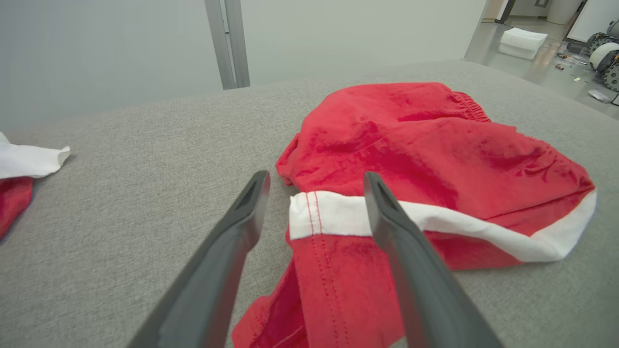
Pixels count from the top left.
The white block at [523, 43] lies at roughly 2009 millimeters from the camera.
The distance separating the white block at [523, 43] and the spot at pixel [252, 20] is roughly 2603 millimeters.
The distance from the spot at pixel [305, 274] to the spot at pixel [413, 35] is 963 millimeters.
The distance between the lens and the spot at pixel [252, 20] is 581 millimeters.
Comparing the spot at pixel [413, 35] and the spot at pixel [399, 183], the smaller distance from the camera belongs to the spot at pixel [399, 183].
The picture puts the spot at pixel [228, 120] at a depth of 285 millimeters.
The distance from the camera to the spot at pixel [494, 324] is 144 millimeters.
